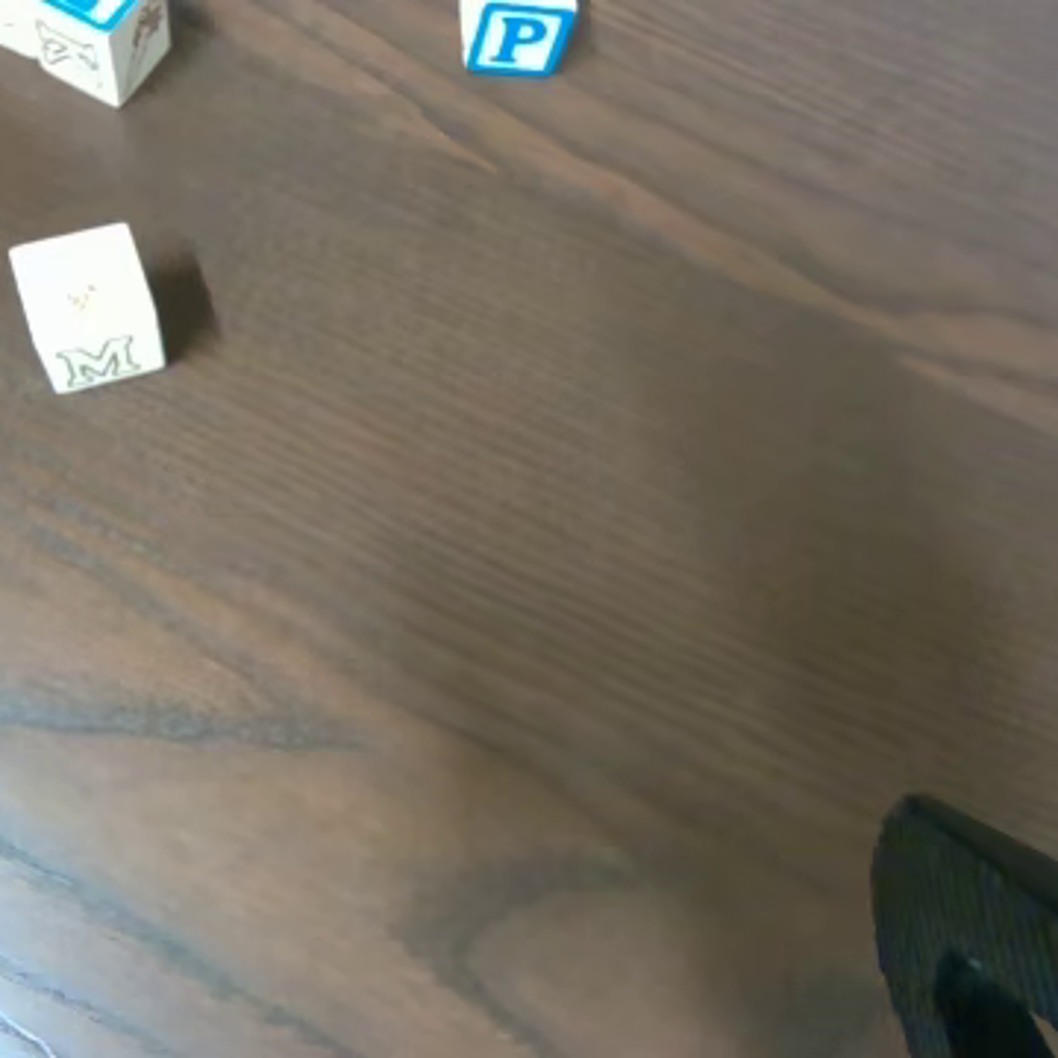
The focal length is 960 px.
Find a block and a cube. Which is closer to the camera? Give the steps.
Block: at (80, 274), depth ~ 23.9 cm
Cube: at (119, 42), depth ~ 26.8 cm
Depths: 23.9 < 26.8
Answer: block
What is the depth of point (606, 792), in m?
0.249
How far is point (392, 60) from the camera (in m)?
0.308
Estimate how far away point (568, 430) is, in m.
0.279
